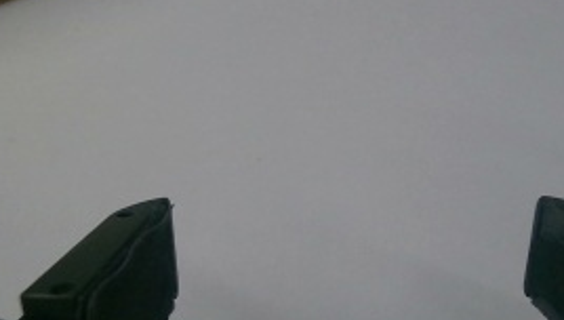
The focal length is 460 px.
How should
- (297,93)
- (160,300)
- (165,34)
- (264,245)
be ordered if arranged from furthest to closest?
(165,34) → (297,93) → (264,245) → (160,300)

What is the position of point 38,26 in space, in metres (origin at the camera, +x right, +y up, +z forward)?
(-0.165, 0.091, 0.329)

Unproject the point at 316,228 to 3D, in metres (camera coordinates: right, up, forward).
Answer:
(0.013, -0.026, 0.171)

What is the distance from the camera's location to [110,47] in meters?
0.299

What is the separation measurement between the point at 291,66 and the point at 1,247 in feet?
0.549

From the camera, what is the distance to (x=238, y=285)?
0.154 m

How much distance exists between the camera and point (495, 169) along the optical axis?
18.9cm

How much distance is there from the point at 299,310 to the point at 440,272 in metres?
0.050

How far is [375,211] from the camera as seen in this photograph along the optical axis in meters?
0.176

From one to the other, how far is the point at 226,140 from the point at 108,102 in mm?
75

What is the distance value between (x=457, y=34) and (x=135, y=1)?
9.18 inches

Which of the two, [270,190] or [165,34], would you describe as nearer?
[270,190]

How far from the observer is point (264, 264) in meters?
0.160

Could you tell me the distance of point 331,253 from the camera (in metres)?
0.161

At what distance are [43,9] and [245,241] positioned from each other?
28.2 centimetres

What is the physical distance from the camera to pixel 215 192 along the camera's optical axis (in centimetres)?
19.0

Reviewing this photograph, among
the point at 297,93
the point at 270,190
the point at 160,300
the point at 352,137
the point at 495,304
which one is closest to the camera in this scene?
the point at 160,300

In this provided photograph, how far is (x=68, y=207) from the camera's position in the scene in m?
0.189

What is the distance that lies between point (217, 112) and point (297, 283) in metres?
0.112

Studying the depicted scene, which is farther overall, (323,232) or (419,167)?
(419,167)

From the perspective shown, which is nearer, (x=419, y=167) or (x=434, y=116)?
(x=419, y=167)

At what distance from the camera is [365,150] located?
0.672ft

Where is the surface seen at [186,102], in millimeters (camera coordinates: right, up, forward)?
(-49, 30, 244)
